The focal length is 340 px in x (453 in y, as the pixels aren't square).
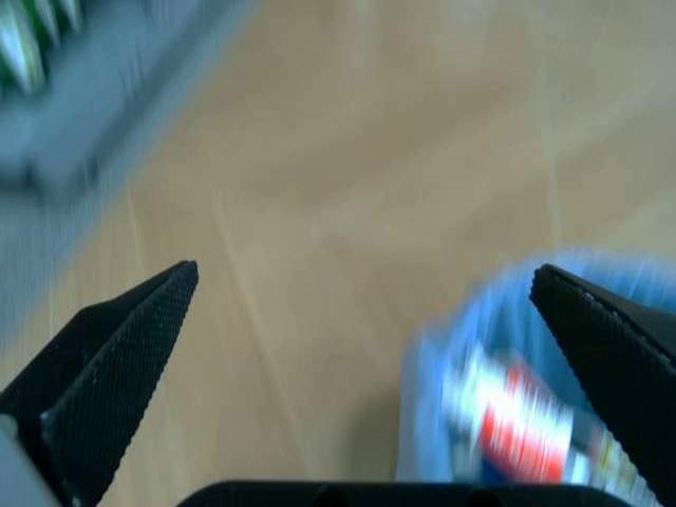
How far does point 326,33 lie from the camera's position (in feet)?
3.06

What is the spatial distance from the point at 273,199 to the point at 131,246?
0.857 ft

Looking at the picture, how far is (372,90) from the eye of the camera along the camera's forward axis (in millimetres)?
791

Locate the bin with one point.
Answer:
(445, 350)

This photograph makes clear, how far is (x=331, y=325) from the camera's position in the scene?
1.690 feet

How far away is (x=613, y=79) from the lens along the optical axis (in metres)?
0.75

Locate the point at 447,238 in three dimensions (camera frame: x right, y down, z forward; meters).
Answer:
(0.191, -0.022, 0.575)

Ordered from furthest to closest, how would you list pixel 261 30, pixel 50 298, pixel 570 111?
1. pixel 261 30
2. pixel 570 111
3. pixel 50 298

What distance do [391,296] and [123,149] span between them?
2.066ft

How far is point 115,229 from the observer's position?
0.64m

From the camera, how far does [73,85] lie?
0.66 metres

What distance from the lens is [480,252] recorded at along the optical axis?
557 millimetres

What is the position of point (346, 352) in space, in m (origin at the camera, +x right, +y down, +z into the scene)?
(0.019, 0.104, 0.494)

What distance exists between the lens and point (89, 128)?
617 millimetres

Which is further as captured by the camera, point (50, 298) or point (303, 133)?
point (303, 133)

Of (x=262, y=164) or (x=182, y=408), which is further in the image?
(x=262, y=164)

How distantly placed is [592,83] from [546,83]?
3.68 inches

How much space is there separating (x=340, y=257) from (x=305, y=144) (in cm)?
23.8
